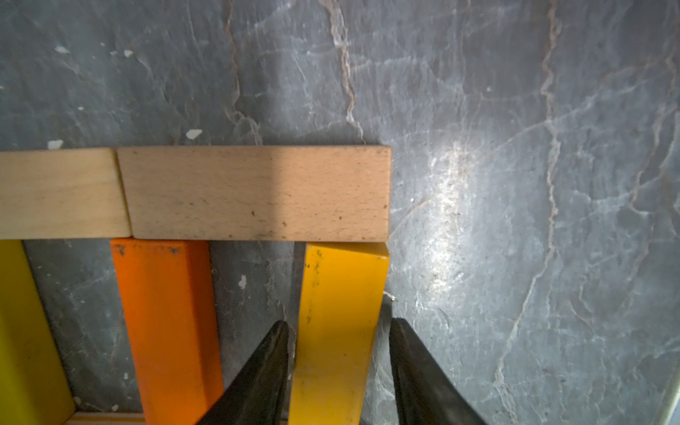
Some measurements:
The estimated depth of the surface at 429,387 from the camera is 6.2 centimetres.
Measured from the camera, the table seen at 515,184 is 8.8 centimetres away.
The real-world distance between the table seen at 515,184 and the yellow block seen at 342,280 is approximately 7.2 centimetres.
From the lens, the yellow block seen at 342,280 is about 8.1 centimetres away.
